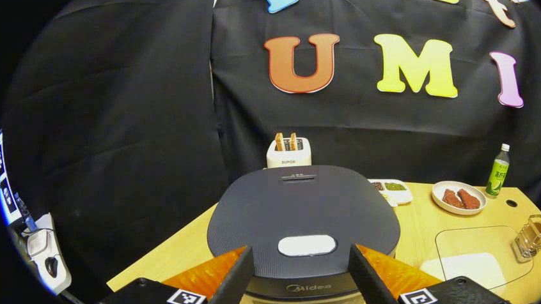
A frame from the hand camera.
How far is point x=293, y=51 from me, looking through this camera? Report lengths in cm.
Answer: The camera is 73.1cm from point x=293, y=51.
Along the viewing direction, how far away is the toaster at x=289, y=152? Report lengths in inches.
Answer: Somewhere near 21.1in.
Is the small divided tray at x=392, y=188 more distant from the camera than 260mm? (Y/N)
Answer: Y
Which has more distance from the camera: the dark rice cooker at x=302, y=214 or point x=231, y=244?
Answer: The dark rice cooker at x=302, y=214 is the more distant one.
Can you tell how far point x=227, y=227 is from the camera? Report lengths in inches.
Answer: The camera is 6.9in from point x=227, y=227.
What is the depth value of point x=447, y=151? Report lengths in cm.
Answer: About 56.4cm from the camera.
